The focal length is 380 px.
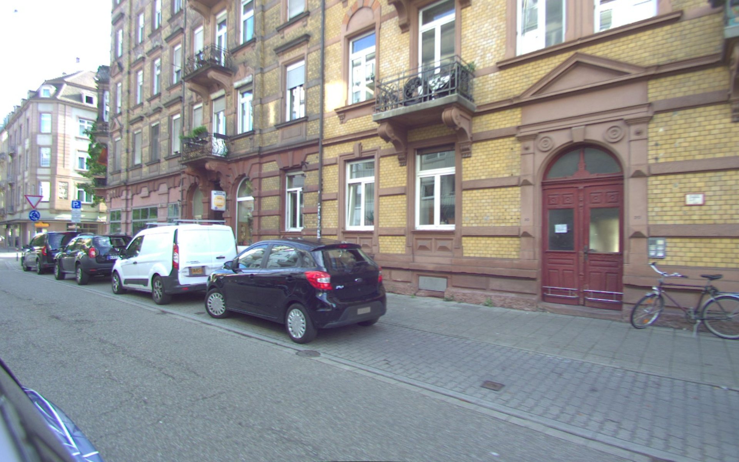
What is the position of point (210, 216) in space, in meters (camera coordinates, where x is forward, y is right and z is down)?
(16.57, -6.61, -0.57)

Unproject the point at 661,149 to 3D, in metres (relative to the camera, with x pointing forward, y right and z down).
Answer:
(6.69, 5.18, -1.35)

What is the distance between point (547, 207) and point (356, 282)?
475 centimetres

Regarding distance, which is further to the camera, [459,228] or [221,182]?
[221,182]

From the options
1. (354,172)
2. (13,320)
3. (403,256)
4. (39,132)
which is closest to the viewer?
(13,320)

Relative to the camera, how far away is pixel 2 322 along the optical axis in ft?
22.8

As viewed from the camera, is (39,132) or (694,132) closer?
(694,132)

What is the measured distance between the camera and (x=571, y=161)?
7895 millimetres

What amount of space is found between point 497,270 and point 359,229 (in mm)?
4333

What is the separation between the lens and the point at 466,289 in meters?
8.94

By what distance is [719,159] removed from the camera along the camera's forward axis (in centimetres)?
617

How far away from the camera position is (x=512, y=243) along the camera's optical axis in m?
8.31

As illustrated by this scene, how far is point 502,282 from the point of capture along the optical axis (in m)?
8.34

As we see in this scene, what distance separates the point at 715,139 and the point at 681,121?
22.1 inches

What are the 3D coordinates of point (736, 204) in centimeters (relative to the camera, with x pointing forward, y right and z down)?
(611, 592, -39)

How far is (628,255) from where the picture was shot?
6983 mm

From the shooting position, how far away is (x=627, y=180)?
7.03m

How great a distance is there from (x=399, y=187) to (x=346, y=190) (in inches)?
81.7

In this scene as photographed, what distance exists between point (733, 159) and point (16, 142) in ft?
204

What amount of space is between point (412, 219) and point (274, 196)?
19.2ft

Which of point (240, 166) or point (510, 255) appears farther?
point (240, 166)

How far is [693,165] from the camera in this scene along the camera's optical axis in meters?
6.39

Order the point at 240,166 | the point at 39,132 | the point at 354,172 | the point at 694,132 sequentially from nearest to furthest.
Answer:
the point at 694,132 → the point at 354,172 → the point at 240,166 → the point at 39,132
